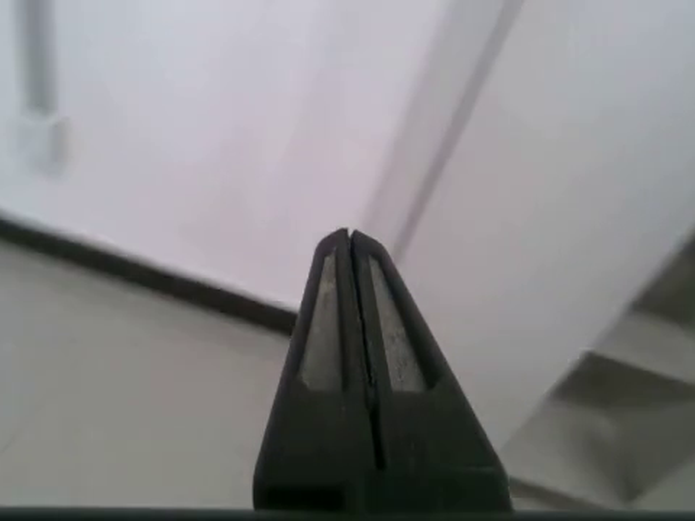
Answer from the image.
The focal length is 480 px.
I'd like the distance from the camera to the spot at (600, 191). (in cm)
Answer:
48.0 centimetres
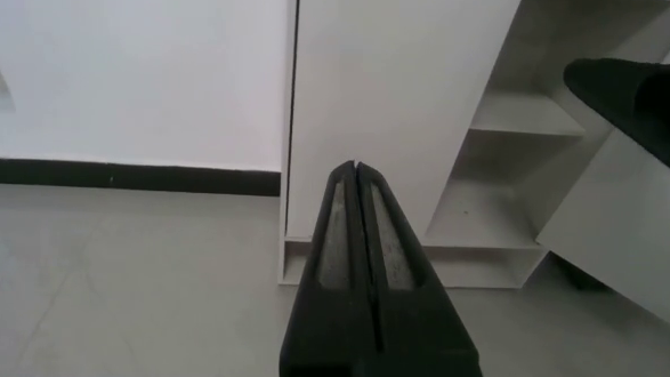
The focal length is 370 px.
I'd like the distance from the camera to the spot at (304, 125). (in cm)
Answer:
51.6 centimetres
